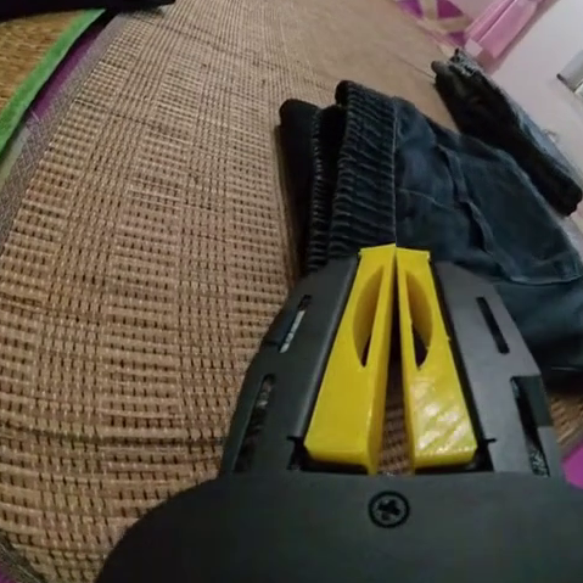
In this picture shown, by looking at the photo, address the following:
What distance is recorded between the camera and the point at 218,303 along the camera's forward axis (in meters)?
0.20

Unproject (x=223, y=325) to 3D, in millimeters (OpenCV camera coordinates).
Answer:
(-38, 19, 193)

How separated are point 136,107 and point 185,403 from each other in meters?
0.22

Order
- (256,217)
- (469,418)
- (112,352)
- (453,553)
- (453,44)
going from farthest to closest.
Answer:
(453,44)
(256,217)
(112,352)
(469,418)
(453,553)

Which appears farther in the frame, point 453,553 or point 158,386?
point 158,386

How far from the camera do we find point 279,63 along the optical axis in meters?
0.37

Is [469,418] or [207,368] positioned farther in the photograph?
[207,368]

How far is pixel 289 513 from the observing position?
2.10 inches

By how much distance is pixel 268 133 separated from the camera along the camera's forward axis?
11.55 inches

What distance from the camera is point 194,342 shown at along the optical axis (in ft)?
0.59

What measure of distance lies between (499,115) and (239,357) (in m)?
0.59

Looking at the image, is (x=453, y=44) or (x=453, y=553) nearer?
(x=453, y=553)

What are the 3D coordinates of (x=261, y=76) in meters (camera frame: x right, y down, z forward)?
(-0.047, -0.231, 0.338)

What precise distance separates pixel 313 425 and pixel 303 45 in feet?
1.73

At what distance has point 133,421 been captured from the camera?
0.486 feet

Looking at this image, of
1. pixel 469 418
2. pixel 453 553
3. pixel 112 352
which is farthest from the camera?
pixel 112 352

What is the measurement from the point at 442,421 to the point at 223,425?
0.12 meters

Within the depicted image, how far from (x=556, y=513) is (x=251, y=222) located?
8.90 inches

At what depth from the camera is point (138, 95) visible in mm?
246

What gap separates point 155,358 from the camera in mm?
168

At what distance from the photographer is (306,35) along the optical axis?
0.46 m

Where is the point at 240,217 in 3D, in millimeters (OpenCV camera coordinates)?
(-36, -49, 235)

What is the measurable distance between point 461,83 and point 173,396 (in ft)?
2.24
